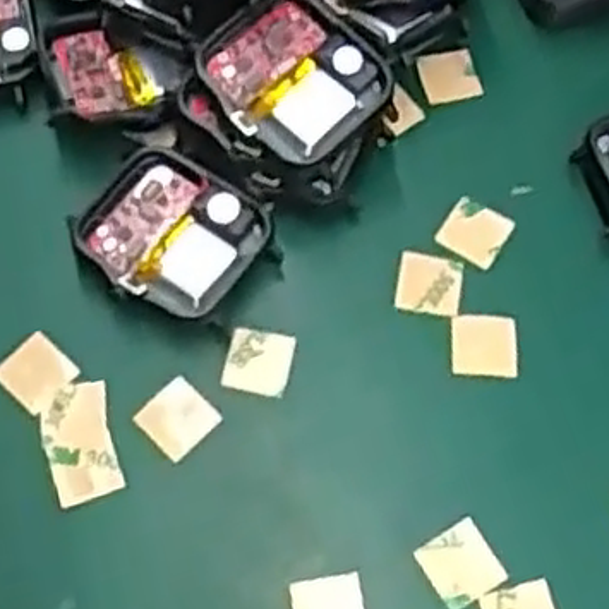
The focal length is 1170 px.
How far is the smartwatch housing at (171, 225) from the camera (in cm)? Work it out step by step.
Opposite edges: (112, 182), (236, 286)
True span ≈ 4.1 cm
Span in the image = √((236 - 112)² + (286 - 182)²) = 162 px
Depth = focal length × true span / span in the image = 1170 × 4.1 / 162 = 29.6 cm
